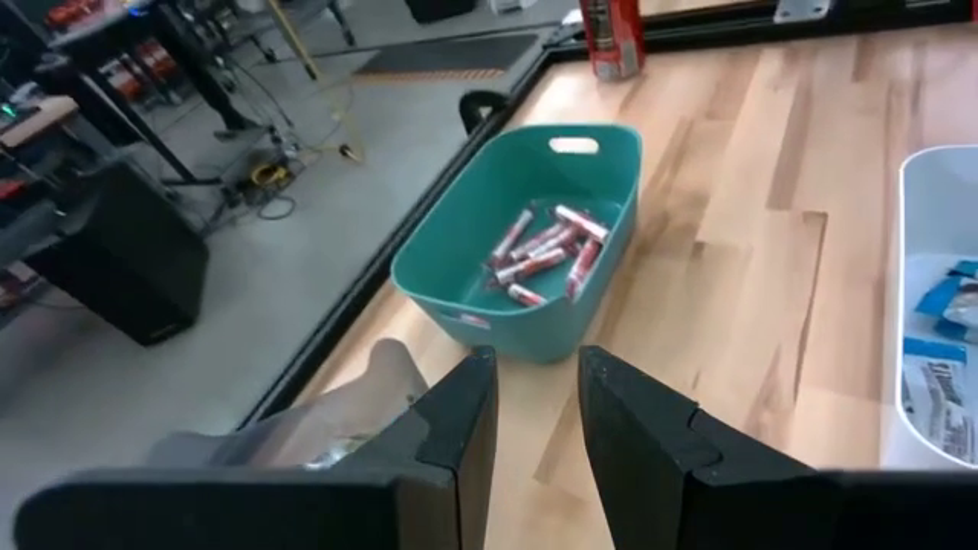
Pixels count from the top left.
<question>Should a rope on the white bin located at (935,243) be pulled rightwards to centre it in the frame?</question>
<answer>No</answer>
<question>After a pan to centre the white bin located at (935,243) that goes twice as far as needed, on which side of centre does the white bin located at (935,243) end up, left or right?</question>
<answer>Left</answer>
